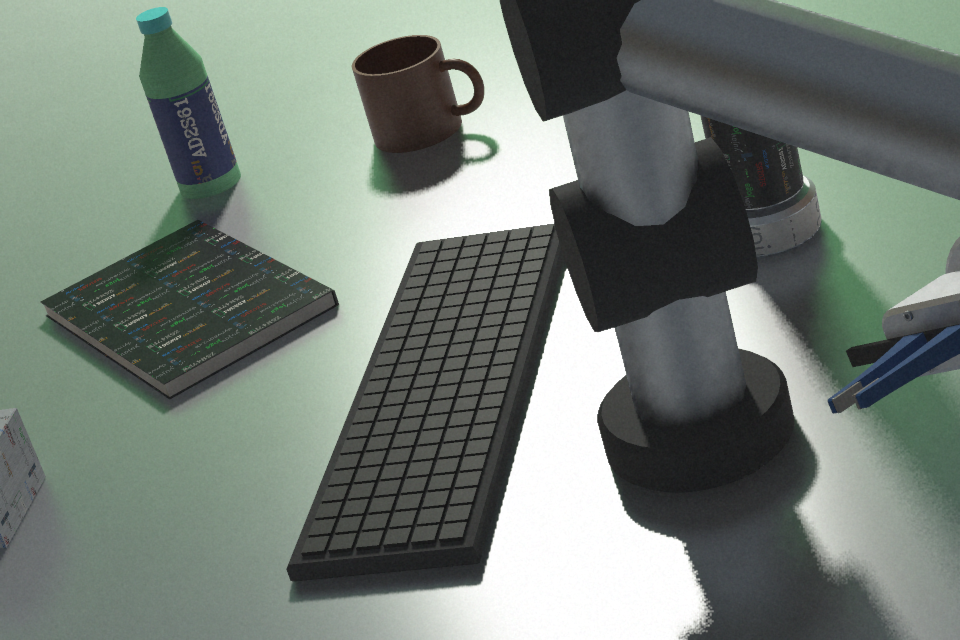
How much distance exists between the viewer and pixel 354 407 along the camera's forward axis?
154.7cm

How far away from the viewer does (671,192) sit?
129.5 cm

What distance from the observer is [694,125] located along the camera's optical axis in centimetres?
184.7

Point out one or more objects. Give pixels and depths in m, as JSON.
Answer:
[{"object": "keyboard", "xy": [435, 410], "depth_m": 1.509}, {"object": "book", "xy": [188, 307], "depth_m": 1.752}]

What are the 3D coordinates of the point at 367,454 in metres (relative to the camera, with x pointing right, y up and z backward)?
(-0.078, -0.094, -1.481)

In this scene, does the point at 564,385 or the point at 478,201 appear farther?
the point at 478,201

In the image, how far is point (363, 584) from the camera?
137.7 centimetres

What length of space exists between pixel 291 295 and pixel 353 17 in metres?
0.64

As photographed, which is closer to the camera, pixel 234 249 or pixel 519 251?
pixel 519 251

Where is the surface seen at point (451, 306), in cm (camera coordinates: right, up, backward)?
(-2.2, 1.0, -163.8)

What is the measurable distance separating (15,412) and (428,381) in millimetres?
306

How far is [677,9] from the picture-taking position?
1.20 metres

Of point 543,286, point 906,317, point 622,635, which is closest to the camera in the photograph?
point 906,317

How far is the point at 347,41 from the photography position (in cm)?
223.1

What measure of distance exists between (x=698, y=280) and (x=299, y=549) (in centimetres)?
32.1

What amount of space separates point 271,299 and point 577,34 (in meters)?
0.58

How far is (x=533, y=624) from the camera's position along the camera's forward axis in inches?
51.05

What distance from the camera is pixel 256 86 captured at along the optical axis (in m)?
2.19
